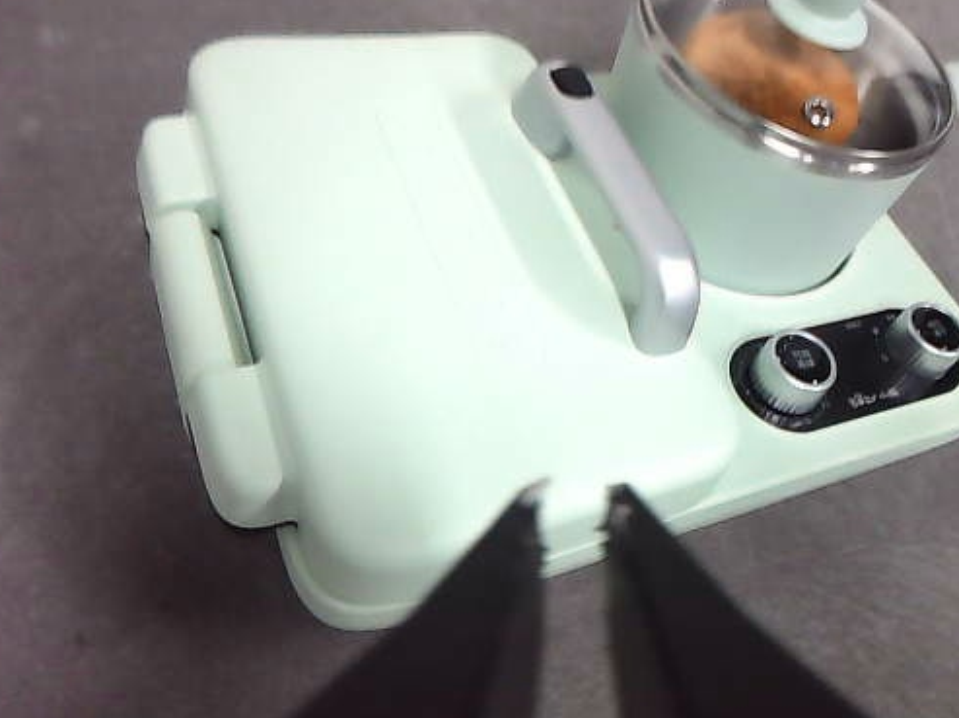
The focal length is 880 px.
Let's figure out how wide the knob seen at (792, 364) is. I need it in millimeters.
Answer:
32 millimetres
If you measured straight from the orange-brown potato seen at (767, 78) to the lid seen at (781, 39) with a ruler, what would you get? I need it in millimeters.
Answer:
19 millimetres
